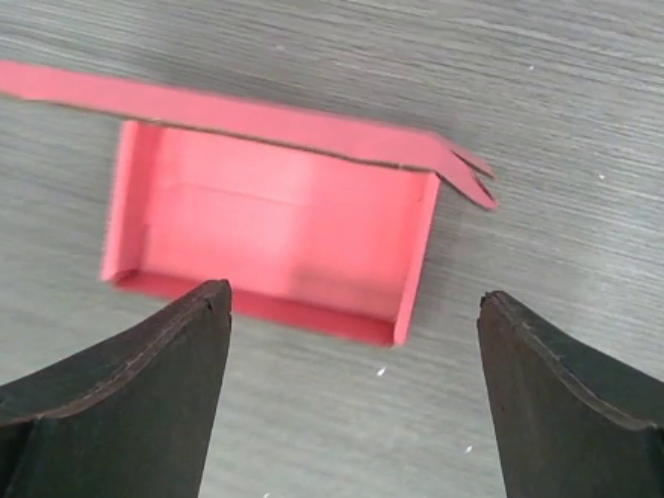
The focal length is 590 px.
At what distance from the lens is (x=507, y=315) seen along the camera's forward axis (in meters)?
0.122

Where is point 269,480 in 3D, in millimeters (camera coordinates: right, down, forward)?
(-27, 103, 267)

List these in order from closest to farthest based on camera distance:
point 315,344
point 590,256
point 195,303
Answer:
point 195,303, point 590,256, point 315,344

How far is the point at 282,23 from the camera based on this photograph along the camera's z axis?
25.3cm

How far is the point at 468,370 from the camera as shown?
250 mm

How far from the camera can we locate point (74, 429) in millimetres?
74

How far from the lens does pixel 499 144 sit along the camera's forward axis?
0.242 meters

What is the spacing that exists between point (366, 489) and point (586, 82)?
196mm

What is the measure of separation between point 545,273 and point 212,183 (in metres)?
0.147

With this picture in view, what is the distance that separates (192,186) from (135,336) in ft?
0.533

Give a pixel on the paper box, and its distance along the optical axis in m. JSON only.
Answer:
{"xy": [268, 235], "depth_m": 0.259}

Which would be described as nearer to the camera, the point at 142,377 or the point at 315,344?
the point at 142,377

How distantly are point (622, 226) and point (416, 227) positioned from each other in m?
0.084

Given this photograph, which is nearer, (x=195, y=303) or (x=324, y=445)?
(x=195, y=303)

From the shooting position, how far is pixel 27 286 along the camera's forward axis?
11.06 inches

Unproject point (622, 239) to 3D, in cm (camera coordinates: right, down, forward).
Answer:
(11.9, -0.4, 23.6)

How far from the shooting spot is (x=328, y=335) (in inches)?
10.19

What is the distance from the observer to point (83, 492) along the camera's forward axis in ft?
0.250
